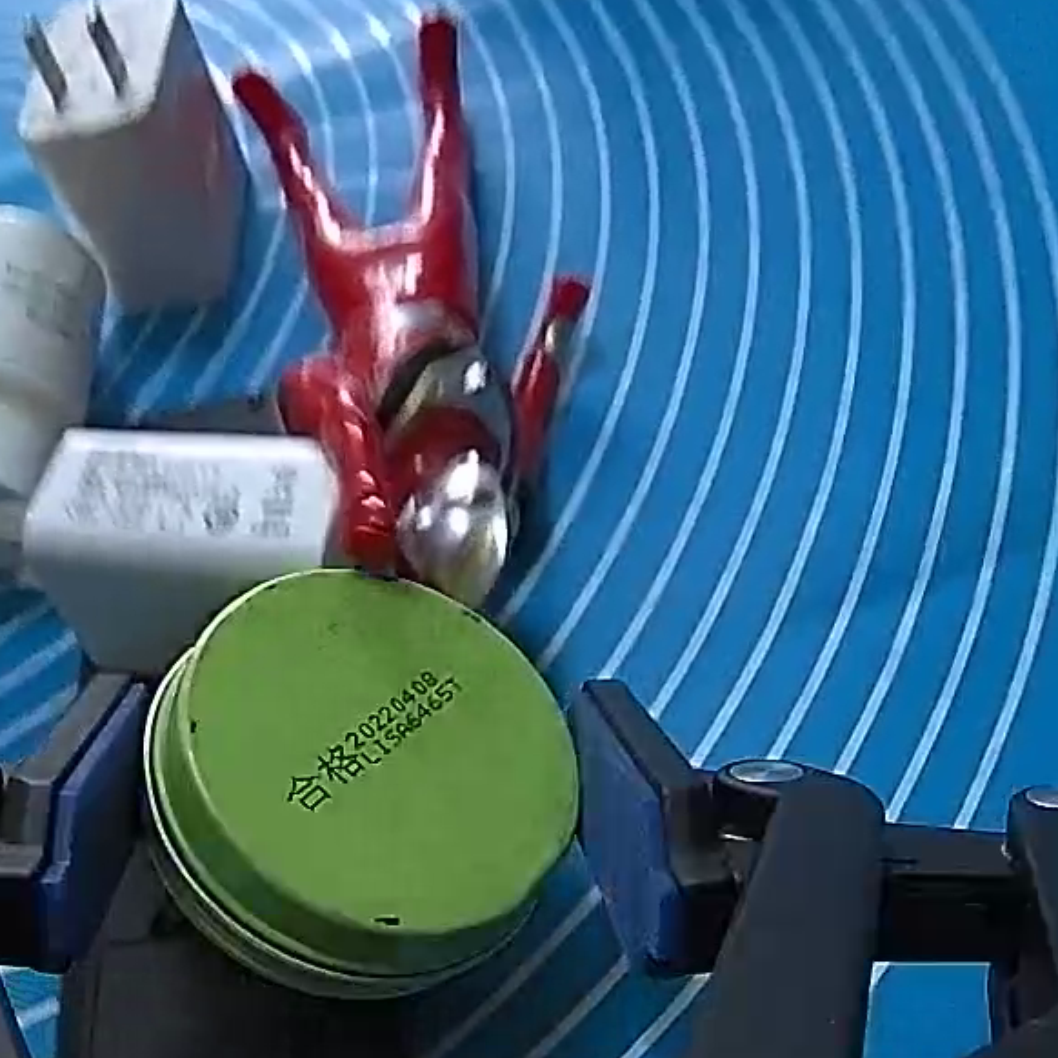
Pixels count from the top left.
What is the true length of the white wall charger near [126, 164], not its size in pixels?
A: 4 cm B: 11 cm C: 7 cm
C

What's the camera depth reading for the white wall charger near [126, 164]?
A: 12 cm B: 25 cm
B

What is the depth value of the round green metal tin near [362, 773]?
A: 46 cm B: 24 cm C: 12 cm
C

